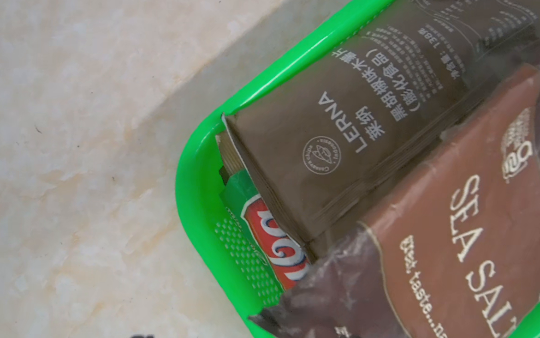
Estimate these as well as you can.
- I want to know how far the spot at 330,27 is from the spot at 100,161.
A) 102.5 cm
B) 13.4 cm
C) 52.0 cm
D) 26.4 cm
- D) 26.4 cm
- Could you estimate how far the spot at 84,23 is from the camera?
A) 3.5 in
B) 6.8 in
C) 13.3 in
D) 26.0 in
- C) 13.3 in
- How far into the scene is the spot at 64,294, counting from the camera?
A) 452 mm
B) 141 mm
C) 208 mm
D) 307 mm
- D) 307 mm
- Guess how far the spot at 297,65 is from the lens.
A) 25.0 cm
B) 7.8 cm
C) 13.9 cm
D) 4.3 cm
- A) 25.0 cm
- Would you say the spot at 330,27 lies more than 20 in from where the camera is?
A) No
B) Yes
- A) No
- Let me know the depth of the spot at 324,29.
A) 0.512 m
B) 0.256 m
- B) 0.256 m
